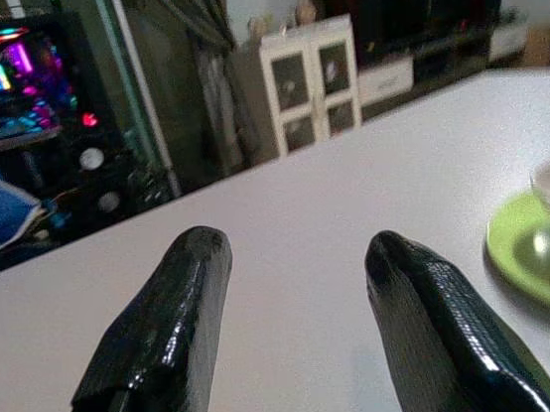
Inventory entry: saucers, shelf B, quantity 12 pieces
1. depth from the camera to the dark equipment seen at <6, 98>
The dark equipment seen at <6, 98> sits about 97.2 cm away.
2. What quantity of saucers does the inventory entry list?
12 pieces
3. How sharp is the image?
Blurry and grainy
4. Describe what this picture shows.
Two black gripper fingers reach over a pale tabletop with a green dish at the right, while a white cabinet, a curtain and dark equipment with colourful lights stand in the background.
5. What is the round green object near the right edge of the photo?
A plate or saucer
